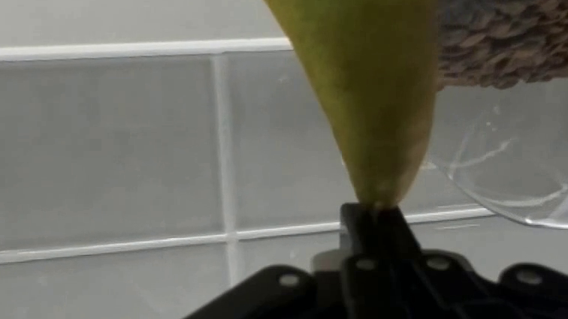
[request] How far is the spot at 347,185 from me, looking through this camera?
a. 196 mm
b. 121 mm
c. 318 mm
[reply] c
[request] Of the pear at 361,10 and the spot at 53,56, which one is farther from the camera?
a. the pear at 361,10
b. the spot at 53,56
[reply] b
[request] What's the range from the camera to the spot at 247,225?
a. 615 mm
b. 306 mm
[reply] b
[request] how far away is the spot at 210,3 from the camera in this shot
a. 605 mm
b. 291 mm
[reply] b
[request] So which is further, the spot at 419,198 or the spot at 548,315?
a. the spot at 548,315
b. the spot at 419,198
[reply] b
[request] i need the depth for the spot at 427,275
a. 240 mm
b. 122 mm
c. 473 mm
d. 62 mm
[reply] b
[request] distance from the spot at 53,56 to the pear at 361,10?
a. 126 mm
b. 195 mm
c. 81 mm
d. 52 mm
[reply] b
